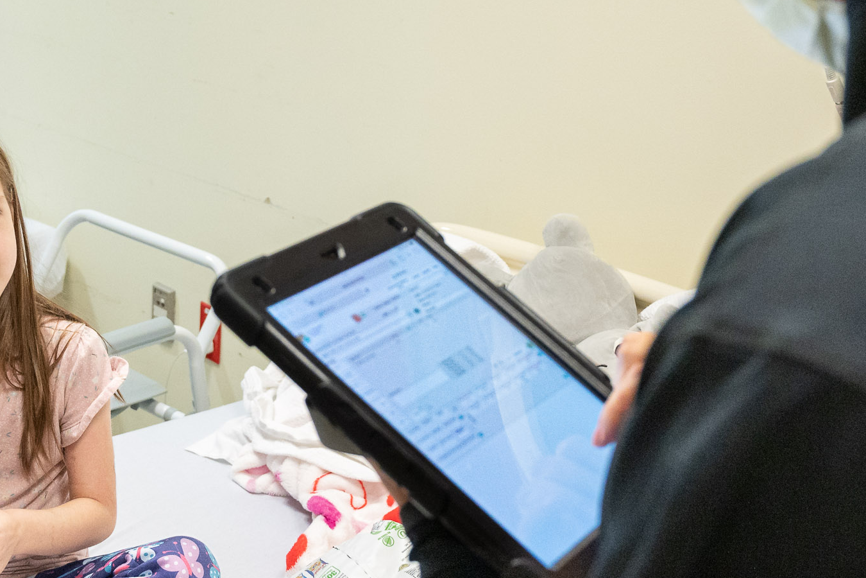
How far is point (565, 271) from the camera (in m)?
1.917
